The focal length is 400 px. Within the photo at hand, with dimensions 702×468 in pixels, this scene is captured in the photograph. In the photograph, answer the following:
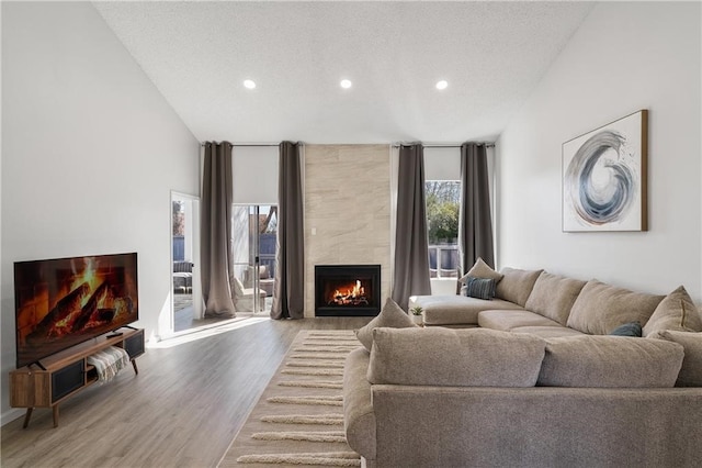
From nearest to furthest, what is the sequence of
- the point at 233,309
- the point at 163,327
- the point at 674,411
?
the point at 674,411, the point at 163,327, the point at 233,309

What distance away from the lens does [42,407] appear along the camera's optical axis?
268cm

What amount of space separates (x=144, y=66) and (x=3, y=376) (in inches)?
137

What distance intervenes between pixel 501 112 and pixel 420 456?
507 centimetres

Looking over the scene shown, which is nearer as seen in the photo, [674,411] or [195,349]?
[674,411]

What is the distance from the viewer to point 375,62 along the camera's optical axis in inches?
181

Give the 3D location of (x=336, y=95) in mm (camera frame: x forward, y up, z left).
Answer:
(5211, 1824, 195)

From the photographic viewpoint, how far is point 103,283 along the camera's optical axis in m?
3.58

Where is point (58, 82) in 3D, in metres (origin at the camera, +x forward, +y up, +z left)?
(3.35, 1.28, 2.47)

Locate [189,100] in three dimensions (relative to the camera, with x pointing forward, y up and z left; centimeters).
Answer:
(530, 178, 217)

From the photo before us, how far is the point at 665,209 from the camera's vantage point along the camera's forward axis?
298 centimetres

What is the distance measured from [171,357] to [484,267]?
13.2ft

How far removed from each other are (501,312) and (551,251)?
1.08 m

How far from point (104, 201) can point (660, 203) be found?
193 inches

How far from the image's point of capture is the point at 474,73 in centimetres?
472

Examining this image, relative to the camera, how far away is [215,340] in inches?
196

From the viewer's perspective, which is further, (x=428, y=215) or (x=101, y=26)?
(x=428, y=215)

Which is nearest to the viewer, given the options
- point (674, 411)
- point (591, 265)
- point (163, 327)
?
point (674, 411)

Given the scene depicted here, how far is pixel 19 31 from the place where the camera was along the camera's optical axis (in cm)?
294

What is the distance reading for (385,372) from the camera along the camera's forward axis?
5.47ft

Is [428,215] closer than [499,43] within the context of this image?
No

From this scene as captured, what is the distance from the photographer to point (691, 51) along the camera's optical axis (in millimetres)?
2719

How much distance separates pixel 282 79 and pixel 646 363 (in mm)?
4572
